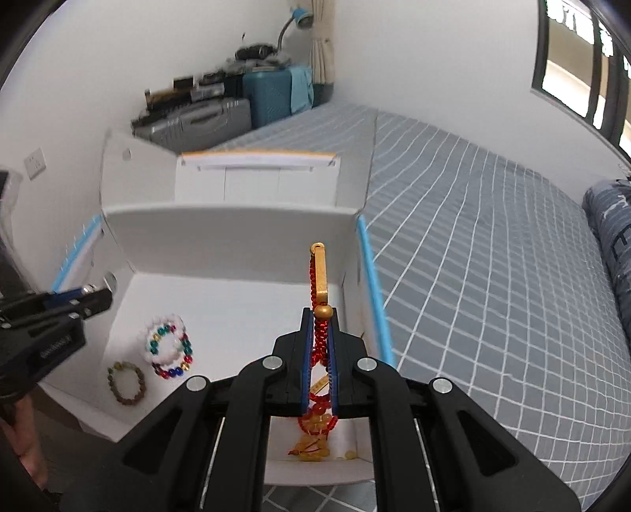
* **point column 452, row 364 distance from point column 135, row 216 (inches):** 17
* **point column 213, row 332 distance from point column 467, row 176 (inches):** 34
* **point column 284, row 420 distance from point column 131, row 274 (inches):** 12
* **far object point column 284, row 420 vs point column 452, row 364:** point column 452, row 364
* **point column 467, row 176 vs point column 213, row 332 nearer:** point column 213, row 332
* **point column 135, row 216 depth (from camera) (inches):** 9
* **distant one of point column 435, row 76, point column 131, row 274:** point column 435, row 76
